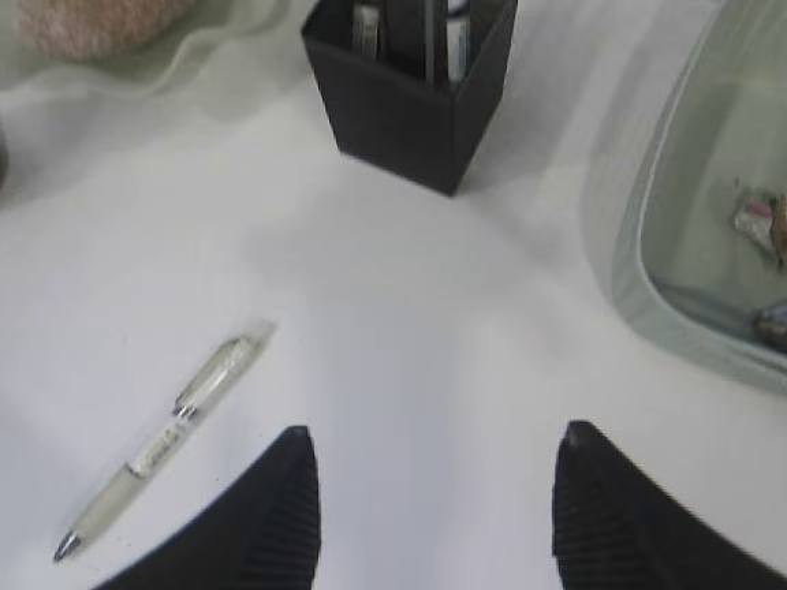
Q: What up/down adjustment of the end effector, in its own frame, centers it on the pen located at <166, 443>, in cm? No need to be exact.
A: Move 13cm down.
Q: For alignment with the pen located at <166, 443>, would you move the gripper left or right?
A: Left.
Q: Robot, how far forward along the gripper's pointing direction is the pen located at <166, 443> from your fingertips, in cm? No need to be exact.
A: Still 18cm.
